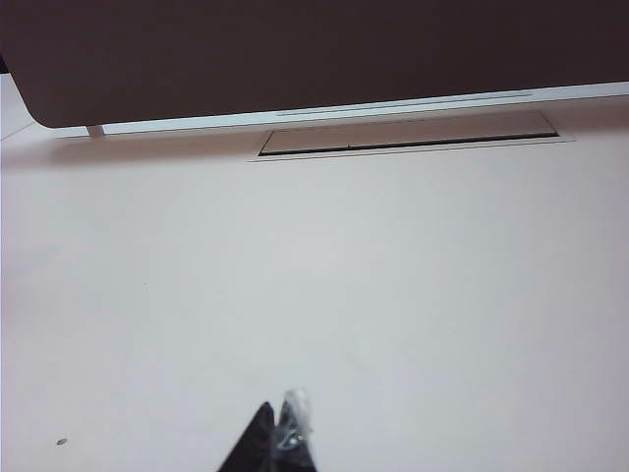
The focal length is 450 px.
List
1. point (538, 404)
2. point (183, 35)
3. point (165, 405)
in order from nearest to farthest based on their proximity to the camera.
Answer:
point (538, 404), point (165, 405), point (183, 35)

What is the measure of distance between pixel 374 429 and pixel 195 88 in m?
0.584

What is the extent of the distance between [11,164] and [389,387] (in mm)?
693

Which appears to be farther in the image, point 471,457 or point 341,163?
point 341,163

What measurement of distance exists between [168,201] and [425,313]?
1.085 ft

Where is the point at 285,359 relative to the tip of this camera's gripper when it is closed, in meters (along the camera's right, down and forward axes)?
(-0.014, 0.044, 0.194)

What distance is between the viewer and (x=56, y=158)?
0.682 m

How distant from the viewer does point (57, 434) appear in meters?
0.263

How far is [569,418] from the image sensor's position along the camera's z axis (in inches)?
9.18

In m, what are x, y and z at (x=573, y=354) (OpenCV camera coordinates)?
(0.151, 0.071, 0.267)

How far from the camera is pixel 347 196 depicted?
0.469 meters

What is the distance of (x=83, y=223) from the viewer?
48.8 cm

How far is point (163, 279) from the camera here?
0.382m

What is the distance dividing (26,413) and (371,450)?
21.4cm

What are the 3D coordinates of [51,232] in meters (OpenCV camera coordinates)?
(-0.286, -0.002, 0.479)

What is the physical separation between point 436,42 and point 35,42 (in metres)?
0.583

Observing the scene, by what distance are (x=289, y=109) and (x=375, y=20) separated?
0.567 feet

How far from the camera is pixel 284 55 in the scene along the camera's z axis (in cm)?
63.3

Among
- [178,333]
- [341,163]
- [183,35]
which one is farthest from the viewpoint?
[183,35]

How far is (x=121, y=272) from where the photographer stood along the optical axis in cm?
39.8

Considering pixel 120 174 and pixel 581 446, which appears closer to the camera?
pixel 581 446

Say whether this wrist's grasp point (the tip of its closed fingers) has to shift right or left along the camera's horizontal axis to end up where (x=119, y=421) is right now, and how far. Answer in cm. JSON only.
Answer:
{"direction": "left", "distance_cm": 11.0}

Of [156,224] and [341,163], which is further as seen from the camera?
[341,163]

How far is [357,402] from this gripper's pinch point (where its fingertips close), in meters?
0.174

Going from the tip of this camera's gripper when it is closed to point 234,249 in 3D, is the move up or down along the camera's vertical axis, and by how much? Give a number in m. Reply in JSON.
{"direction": "up", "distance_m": 0.024}

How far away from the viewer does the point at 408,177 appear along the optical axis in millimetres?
489

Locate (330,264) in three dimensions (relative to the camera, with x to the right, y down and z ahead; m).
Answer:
(0.009, 0.025, 0.372)
